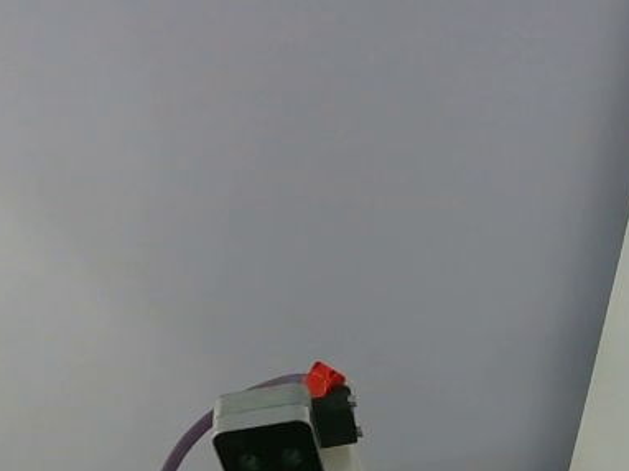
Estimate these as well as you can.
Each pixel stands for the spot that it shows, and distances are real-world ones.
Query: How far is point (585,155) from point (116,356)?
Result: 52.2 cm
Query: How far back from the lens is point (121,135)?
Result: 64.3 cm
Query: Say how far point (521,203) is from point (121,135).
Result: 41.3 cm
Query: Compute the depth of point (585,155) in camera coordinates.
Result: 66.8 cm
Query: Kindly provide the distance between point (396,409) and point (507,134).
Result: 31.2 cm
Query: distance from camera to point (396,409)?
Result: 71.5 cm
